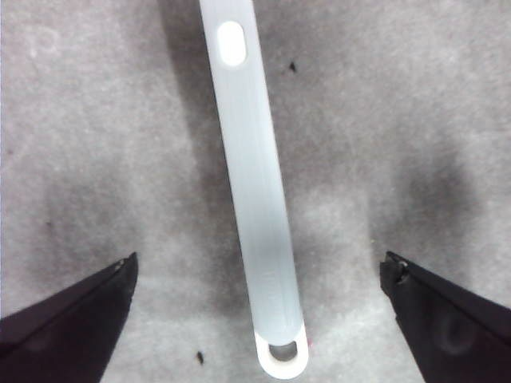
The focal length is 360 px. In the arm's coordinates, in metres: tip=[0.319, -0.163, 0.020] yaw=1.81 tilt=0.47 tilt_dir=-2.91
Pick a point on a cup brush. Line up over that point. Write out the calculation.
Cup brush: at (251, 183)
Going straight down, the gripper lands at: (261, 265)
Offset right in the image ~ -0.003 m
Offset up in the image ~ 0.030 m
Image right, in the arm's axes = (cos(yaw), sin(yaw)) = (cos(1.81), sin(1.81)) = (-0.237, 0.972)
Image up, in the arm's axes = (-sin(yaw), cos(yaw)) = (-0.972, -0.237)
Move = offset right * image right + offset up * image up = -0.003 * (-0.237, 0.972) + 0.030 * (-0.972, -0.237) = (-0.028, -0.010) m
Target = tip + move = (0.319, -0.163) + (-0.028, -0.010) = (0.291, -0.173) m
Distance to move = sqrt((-0.028)**2 + (-0.010)**2) = 0.030 m
Lined up before moving (within 0.02 m)? 0.030 >= 0.02, so no
